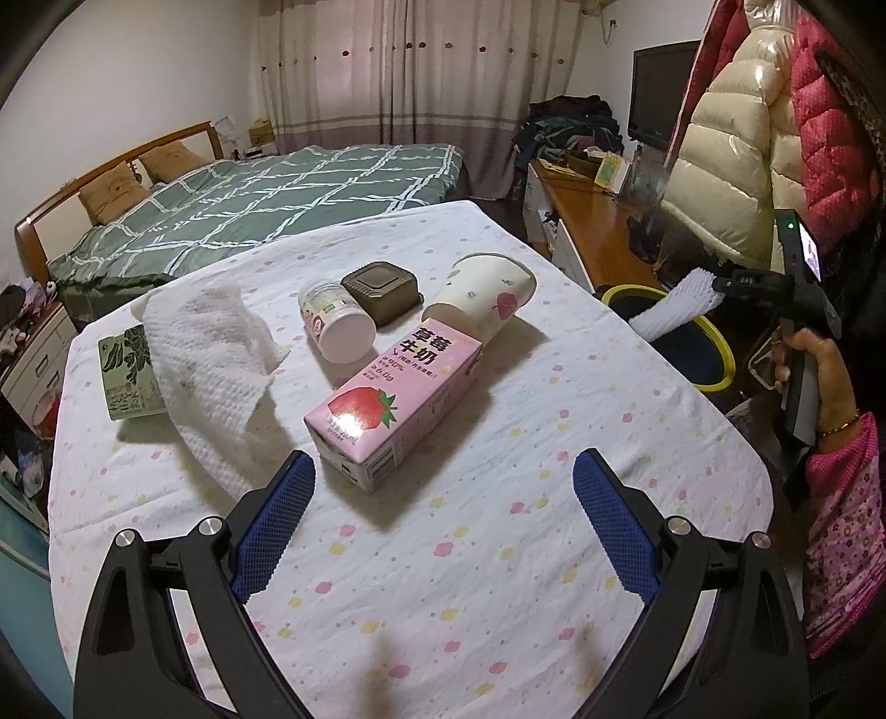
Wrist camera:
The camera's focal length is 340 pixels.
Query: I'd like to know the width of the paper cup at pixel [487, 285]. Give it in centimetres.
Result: About 6.0 cm
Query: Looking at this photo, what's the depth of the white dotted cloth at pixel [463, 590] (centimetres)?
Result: About 15.3 cm
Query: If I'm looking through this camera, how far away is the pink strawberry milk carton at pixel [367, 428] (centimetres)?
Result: About 18.0 cm
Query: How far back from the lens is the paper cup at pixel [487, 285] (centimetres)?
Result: About 25.8 cm
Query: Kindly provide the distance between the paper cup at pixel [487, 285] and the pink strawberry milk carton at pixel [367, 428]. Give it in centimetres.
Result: About 14.5 cm
